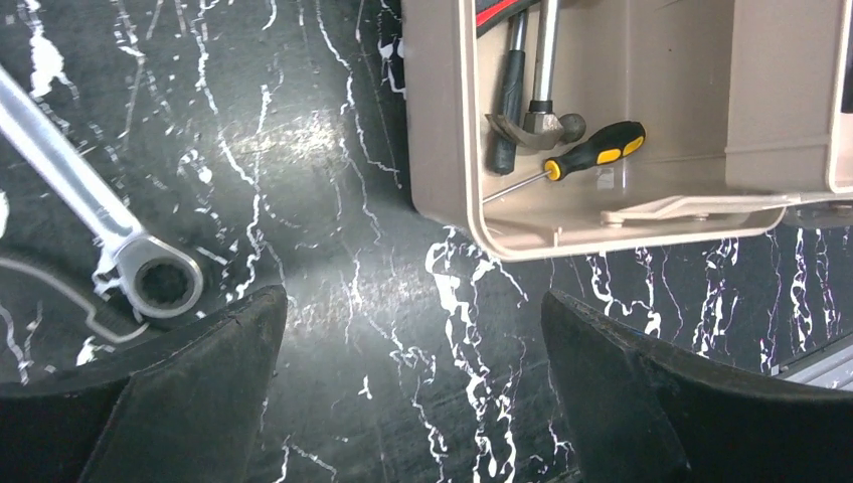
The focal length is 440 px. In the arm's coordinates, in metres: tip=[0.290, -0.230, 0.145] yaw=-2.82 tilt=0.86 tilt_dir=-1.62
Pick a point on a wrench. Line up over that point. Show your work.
Wrench: pixel (161, 279)
Where the gripper would land: (332, 257)
Error right in the image ≈ -0.092 m
Error up in the image ≈ -0.008 m
Image right, in the arm's axes = (cos(yaw), sin(yaw)) = (cos(-2.82), sin(-2.82)) = (-0.949, -0.316)
Image up, in the arm's axes = (-sin(yaw), cos(yaw)) = (0.316, -0.949)
Move = error right × image right + error up × image up = -0.092 × (-0.949, -0.316) + (-0.008) × (0.316, -0.949) = (0.085, 0.037) m
New position = tip + move = (0.290, -0.230) + (0.085, 0.037) = (0.375, -0.193) m
Distance to move = √(0.085² + 0.037²) = 0.093 m
Lined up already (within 0.02 m)? 0.093 ≥ 0.02, so no
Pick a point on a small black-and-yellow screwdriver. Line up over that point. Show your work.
Small black-and-yellow screwdriver: pixel (617, 140)
Where the gripper would land: (332, 257)
Error right in the image ≈ 0.198 m
Error up in the image ≈ 0.078 m
Image right, in the arm's axes = (cos(yaw), sin(yaw)) = (cos(-2.82), sin(-2.82)) = (-0.949, -0.316)
Image up, in the arm's axes = (-sin(yaw), cos(yaw)) = (0.316, -0.949)
Move = error right × image right + error up × image up = 0.198 × (-0.949, -0.316) + 0.078 × (0.316, -0.949) = (-0.163, -0.137) m
New position = tip + move = (0.290, -0.230) + (-0.163, -0.137) = (0.127, -0.367) m
Distance to move = √((-0.163)² + (-0.137)²) = 0.213 m
Lined up already (within 0.02 m)? 0.213 ≥ 0.02, so no
